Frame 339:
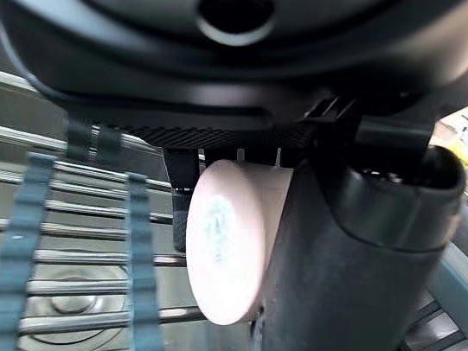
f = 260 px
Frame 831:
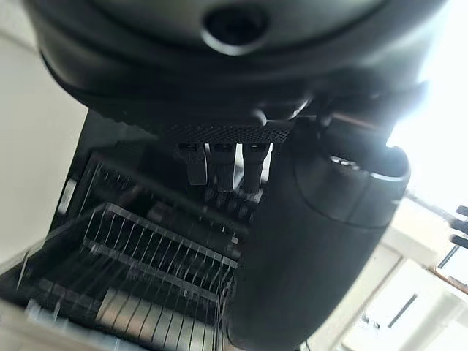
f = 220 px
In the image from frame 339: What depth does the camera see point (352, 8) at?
1.7 in

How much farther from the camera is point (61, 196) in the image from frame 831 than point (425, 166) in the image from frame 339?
13.8 in

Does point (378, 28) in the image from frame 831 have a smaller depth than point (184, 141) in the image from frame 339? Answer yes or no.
yes

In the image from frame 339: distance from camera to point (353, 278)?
2.5 in

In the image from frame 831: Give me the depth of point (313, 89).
2.0 in

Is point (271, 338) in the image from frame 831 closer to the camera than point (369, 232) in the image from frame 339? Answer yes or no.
no

